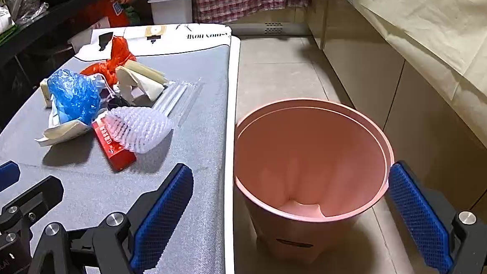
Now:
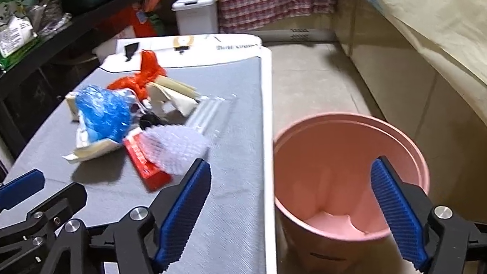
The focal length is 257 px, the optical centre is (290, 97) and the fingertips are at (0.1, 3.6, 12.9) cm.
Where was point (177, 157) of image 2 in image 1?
[140, 136]
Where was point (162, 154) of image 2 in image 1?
[126, 133]
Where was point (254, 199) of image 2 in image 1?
[213, 177]
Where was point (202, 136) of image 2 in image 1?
[167, 118]
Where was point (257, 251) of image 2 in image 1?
[214, 227]
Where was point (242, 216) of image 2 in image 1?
[200, 194]
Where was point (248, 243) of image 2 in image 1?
[204, 219]
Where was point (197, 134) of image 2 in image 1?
[162, 116]
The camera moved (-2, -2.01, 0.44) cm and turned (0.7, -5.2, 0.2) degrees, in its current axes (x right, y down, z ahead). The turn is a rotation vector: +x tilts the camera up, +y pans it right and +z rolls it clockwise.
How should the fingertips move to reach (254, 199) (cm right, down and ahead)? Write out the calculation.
Same point in image 1: (213, 177)
Lens distortion: too large to triangulate
Depth by eye ≈ 25.4 cm
Right of the camera ≈ -3.8 cm
Down from the camera ≈ 10.8 cm
From the fingertips = (right, down, depth) − fingertips = (-3.8, 10.8, 25.4) − (0.1, 3.6, 12.9) = (-3.9, 7.2, 12.5) cm
Between the fingers? no
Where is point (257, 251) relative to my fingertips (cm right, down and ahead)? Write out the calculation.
Same point in image 1: (214, 227)
Lens distortion: too large to triangulate
Depth by eye ≈ 20.5 cm
Right of the camera ≈ -3.0 cm
Down from the camera ≈ 14.3 cm
From the fingertips = (right, down, depth) − fingertips = (-3.0, 14.3, 20.5) − (0.1, 3.6, 12.9) = (-3.1, 10.7, 7.6) cm
Between the fingers? no
